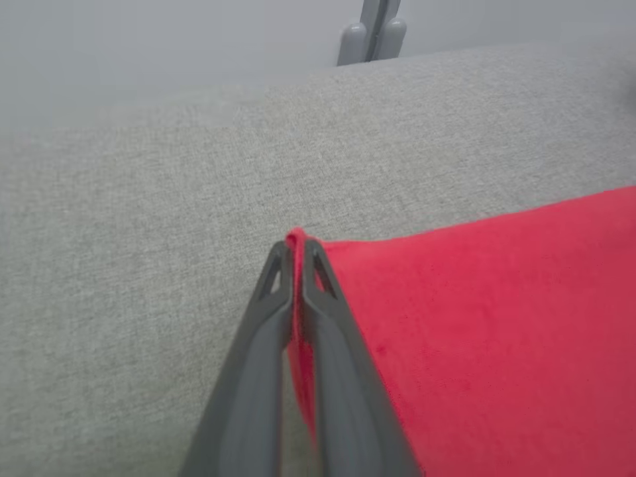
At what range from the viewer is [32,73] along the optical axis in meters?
0.377

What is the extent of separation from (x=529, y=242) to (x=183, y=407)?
162mm

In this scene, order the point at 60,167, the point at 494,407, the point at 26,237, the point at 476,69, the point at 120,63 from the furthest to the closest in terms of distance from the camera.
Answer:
the point at 120,63 > the point at 476,69 > the point at 60,167 > the point at 26,237 > the point at 494,407

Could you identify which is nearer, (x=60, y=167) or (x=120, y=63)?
(x=60, y=167)

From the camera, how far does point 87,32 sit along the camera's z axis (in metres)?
0.361

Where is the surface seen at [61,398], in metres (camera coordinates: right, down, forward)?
(-0.093, 0.058, 0.112)

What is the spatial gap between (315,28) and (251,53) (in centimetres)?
9.9

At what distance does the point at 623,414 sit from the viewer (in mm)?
116

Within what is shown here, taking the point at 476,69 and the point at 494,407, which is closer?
the point at 494,407

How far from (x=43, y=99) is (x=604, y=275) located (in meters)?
0.603

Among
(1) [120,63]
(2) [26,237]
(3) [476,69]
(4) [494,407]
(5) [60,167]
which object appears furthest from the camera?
(1) [120,63]

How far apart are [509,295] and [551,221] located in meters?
0.055

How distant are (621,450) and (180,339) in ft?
0.533

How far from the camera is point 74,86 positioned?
409mm

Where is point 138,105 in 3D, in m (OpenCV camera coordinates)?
(-0.117, -0.087, 0.202)

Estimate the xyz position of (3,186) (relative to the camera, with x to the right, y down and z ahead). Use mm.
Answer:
(-169, -28, 161)

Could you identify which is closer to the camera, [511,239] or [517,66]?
[511,239]

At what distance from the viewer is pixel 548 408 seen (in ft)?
0.380

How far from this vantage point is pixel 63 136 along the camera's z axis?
0.603 ft

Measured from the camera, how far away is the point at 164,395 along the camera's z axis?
0.377 ft

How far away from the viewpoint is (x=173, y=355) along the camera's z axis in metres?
0.122

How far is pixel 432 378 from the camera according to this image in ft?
0.382

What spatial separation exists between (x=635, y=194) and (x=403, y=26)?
1.455 feet
